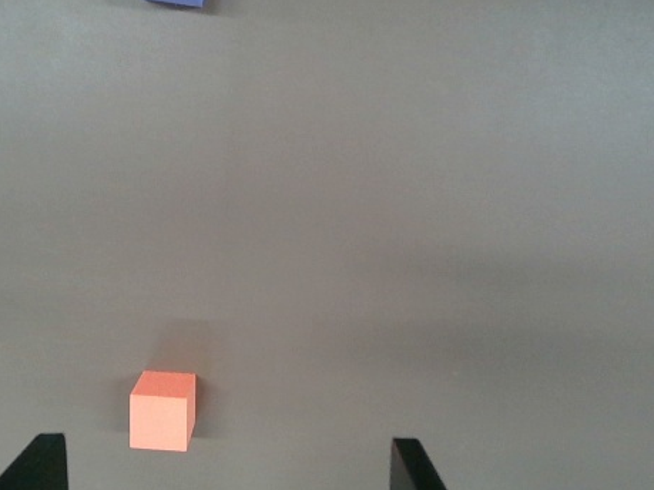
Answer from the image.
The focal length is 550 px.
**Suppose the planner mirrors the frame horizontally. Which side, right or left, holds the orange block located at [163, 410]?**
right

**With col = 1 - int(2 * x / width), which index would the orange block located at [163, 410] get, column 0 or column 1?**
column 1

